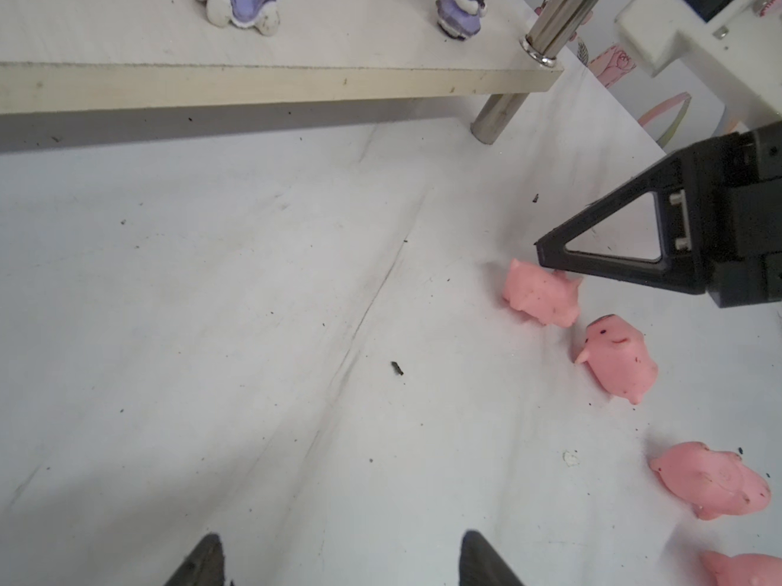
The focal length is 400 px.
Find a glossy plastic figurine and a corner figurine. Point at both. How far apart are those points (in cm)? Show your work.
Glossy plastic figurine: at (758, 580), depth ≈ 18.1 cm
Corner figurine: at (249, 13), depth ≈ 16.2 cm
Difference in the image plane ≈ 32.1 cm
Depth difference = 18.1 - 16.2 = 1.9 cm
Total distance = √(difference in the image plane² + depth difference²) = √(32.1² + 1.9²) = 32.2 cm
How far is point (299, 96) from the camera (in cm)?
17.9
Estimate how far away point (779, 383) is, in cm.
33.6
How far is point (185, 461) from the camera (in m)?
0.147
